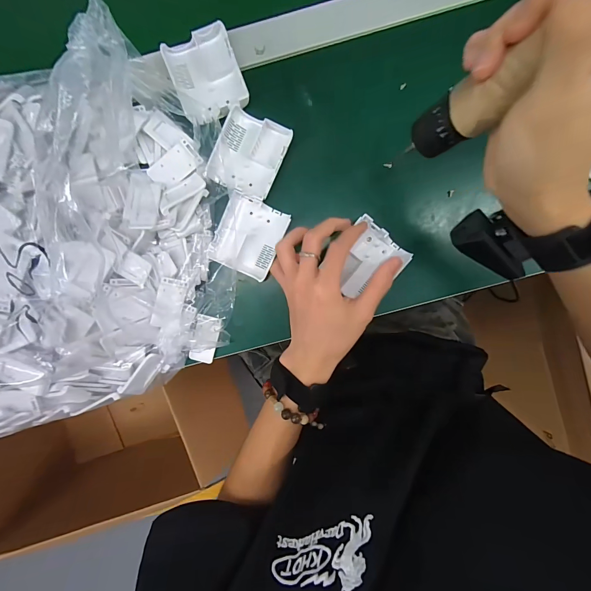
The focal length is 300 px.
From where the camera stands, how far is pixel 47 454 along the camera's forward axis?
0.984 metres

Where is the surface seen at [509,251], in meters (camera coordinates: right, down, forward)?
(0.169, -0.034, 0.239)

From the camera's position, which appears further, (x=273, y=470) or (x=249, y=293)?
(x=249, y=293)

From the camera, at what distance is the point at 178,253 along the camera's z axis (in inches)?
12.34

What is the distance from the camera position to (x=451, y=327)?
1.599 ft

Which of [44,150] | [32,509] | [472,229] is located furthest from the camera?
[32,509]

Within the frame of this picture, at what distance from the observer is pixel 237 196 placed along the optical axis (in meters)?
0.326

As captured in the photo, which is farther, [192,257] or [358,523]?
[192,257]

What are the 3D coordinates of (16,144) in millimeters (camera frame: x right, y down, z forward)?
(-262, -142, 285)

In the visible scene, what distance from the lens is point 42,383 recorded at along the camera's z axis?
0.289 m

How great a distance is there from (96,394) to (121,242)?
0.162m

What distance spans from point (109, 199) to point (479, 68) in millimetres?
328

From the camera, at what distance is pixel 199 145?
318 millimetres

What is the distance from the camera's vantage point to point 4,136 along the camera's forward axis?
280 millimetres

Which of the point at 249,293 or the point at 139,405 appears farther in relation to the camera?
the point at 139,405

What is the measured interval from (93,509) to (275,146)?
1.397 metres

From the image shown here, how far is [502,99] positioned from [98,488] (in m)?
1.510

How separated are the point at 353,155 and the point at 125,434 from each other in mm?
1279

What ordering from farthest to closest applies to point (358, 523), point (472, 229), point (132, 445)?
point (132, 445) > point (472, 229) > point (358, 523)

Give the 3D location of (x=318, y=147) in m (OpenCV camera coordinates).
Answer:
(0.027, -0.172, 0.352)

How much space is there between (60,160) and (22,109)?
1.93 inches

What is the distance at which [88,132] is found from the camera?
0.307m

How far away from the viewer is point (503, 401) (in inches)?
33.90
